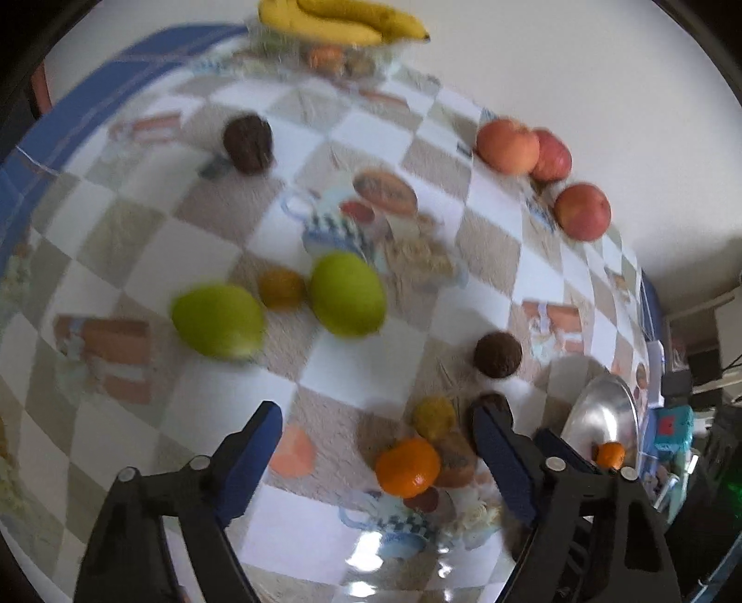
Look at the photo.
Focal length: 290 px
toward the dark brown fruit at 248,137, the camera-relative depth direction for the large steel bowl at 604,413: closer
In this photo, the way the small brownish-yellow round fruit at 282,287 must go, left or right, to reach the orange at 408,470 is right.
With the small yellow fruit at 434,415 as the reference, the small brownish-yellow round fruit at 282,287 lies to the left in the picture.
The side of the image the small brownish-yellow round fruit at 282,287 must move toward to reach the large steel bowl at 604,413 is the right.
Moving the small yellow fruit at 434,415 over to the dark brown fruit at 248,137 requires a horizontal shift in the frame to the left.
